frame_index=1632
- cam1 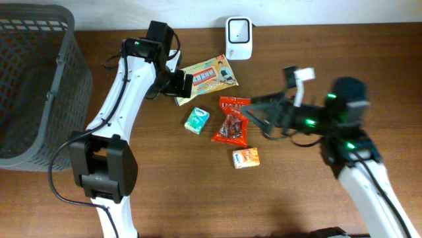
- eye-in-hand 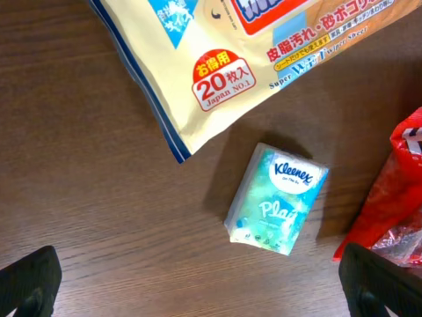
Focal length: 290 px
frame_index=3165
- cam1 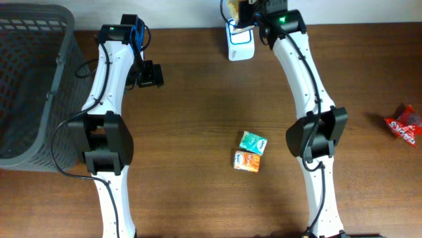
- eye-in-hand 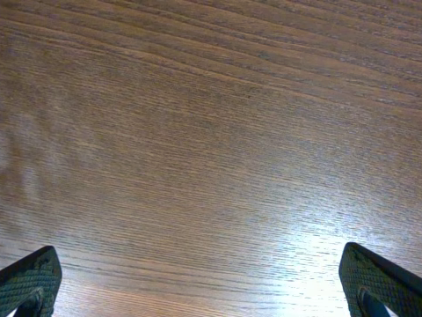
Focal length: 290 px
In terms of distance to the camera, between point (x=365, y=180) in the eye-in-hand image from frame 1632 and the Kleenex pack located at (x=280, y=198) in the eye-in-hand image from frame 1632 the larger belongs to point (x=365, y=180) in the eye-in-hand image from frame 1632.
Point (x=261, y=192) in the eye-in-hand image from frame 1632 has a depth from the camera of 20.6 cm.
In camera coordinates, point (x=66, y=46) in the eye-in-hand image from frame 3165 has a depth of 15.6 cm.
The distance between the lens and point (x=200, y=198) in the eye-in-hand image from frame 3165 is 19.1 cm.
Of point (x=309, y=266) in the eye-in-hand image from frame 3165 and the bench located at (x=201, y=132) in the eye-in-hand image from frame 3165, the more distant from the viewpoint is point (x=309, y=266) in the eye-in-hand image from frame 3165.
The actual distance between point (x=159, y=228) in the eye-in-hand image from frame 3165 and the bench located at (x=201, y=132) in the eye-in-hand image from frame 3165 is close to 7.7 cm.
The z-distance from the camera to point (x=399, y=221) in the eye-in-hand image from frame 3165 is 19.4 cm.
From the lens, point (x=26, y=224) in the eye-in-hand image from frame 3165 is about 20.2 cm away.
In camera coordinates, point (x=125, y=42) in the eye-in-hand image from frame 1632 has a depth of 17.6 cm.
